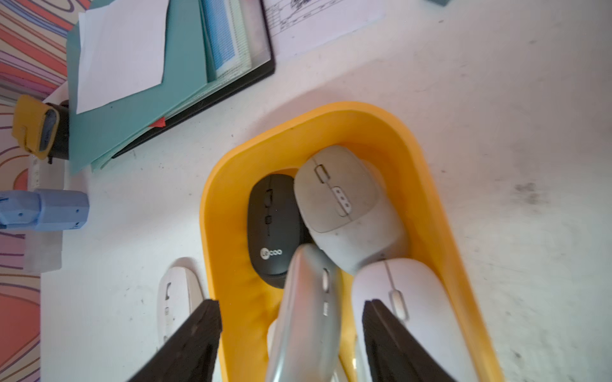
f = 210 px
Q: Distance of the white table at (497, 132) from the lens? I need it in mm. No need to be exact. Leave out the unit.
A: 160
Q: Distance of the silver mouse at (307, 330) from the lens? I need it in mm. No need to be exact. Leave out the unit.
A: 151
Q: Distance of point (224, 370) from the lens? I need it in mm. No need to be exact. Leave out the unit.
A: 164
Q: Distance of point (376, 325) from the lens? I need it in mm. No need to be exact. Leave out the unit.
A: 83
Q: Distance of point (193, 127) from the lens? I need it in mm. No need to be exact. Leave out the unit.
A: 281
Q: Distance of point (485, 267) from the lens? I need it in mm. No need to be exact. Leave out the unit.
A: 156
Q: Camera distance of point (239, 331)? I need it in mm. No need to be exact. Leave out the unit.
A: 184
